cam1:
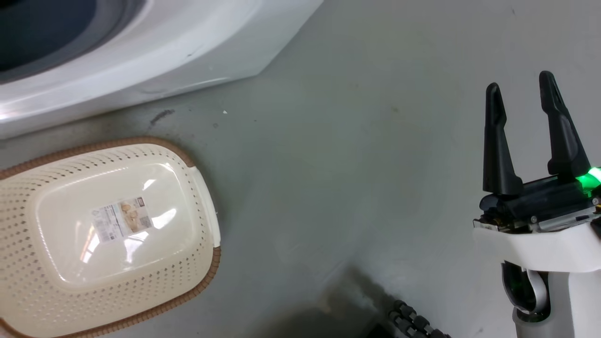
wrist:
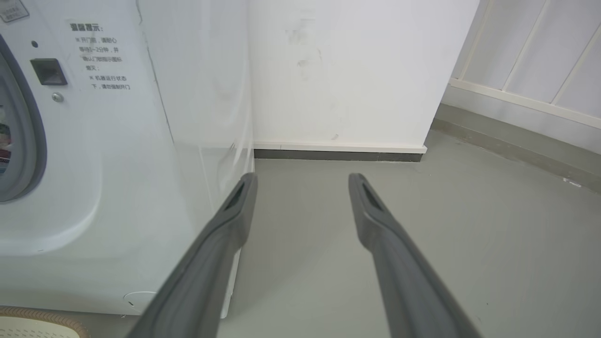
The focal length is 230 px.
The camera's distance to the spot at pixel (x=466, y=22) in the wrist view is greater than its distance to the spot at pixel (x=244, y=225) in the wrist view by 23.9 in.
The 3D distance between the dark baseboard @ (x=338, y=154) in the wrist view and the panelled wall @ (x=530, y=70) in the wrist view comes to 41.6 in.
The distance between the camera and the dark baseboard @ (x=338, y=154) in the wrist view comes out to 38.0 in.
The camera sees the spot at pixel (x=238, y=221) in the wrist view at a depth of 3.3 in.
